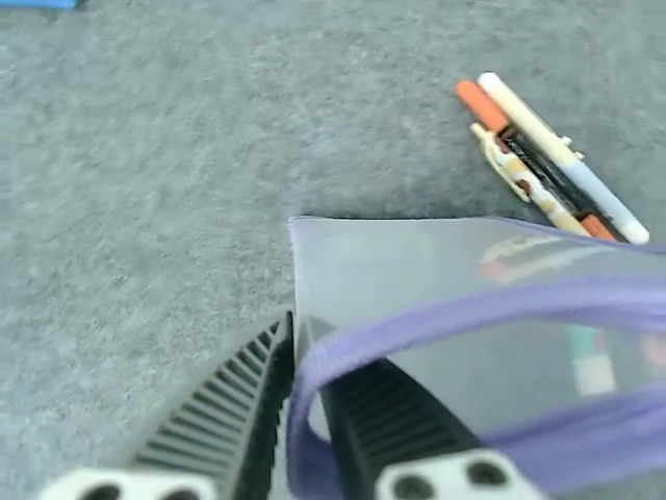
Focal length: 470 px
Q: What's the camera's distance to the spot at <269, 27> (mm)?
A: 327 mm
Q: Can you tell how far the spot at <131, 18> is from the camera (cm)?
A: 33.4 cm
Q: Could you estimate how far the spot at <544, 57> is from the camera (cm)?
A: 31.2 cm
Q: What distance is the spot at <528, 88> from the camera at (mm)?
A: 308 mm
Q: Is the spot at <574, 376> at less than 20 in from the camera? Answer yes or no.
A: yes
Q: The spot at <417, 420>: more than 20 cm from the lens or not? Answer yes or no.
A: no
